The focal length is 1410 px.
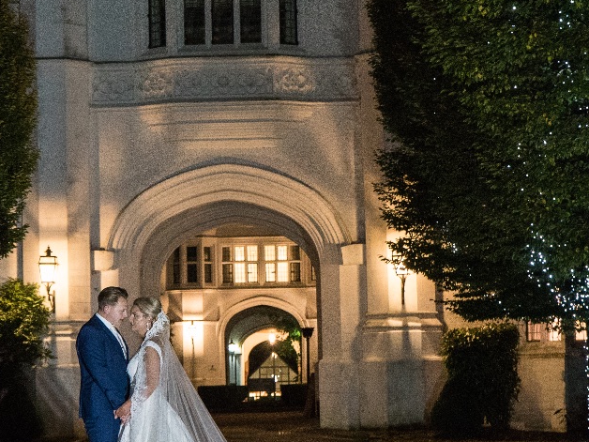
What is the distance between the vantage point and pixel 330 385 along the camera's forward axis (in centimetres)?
3040

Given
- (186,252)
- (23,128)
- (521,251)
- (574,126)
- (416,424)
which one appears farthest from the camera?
(186,252)

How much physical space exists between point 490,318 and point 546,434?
13.9 feet

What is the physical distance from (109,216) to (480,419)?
30.4 ft

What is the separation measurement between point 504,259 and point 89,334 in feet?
33.0

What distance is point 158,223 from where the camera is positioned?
31.3 meters

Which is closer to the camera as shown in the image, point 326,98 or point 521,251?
point 521,251

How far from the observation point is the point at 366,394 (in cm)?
3001

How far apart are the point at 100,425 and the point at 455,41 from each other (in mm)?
6047

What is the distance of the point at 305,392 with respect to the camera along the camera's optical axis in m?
49.7

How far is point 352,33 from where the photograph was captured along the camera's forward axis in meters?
30.6

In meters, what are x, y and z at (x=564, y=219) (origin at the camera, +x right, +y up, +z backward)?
(2.78, 0.02, -14.70)

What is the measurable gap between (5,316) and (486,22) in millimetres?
16041

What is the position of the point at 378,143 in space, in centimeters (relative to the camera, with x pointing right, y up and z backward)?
(178, 165, -3001)

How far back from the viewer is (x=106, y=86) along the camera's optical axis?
30339mm

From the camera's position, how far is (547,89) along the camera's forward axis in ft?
46.3

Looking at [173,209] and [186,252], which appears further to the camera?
[186,252]

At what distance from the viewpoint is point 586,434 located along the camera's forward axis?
26.7 metres

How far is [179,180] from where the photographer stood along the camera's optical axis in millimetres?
30500

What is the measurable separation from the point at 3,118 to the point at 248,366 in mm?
38232

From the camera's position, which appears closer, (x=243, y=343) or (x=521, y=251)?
(x=521, y=251)

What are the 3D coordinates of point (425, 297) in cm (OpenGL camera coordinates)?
(278, -164, -3019)

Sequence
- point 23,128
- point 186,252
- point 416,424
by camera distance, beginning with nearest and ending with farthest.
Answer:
point 23,128, point 416,424, point 186,252
